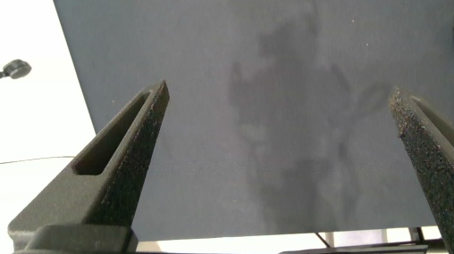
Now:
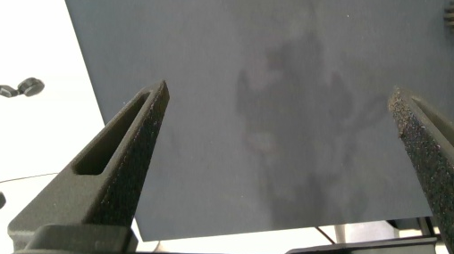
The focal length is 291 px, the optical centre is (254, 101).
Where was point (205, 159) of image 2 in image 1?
[197, 162]
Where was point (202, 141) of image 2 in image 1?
[195, 143]
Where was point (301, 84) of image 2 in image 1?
[300, 89]
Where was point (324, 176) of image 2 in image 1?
[320, 183]
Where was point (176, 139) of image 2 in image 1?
[168, 140]
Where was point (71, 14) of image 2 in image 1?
[57, 5]
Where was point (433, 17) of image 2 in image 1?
[443, 27]
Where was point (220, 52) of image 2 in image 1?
[216, 52]
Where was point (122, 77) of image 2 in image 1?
[112, 74]
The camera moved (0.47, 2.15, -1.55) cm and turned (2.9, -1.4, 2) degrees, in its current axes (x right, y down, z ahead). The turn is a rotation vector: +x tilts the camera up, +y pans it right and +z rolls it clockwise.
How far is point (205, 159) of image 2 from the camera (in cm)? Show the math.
Same point in image 1: (197, 162)
Lens distortion: small
With the camera's turn undone = (197, 162) rotated by (-2.9, 1.4, -2) degrees = (206, 179)
Shift in y = 179 - 159 = 20 px
Pixels from centre = 179 - 101 = 78 px
Depth = (focal length * move down - pixels from centre * move ahead) / shift = (291 * 2.15 - 78 * (-1.55)) / 20 = (625.65 - (-120.9)) / 20 = 746.55 / 20 = 37.3 cm
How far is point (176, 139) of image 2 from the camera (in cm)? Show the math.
Same point in image 1: (168, 140)
Lens distortion: small
With the camera's turn undone = (168, 140) rotated by (-2.9, 1.4, -2) degrees = (177, 158)
Shift in y = 158 - 139 = 19 px
Pixels from centre = 158 - 101 = 57 px
Depth = (focal length * move down - pixels from centre * move ahead) / shift = (291 * 2.15 - 57 * (-1.55)) / 19 = (625.65 - (-88.35)) / 19 = 714 / 19 = 37.6 cm
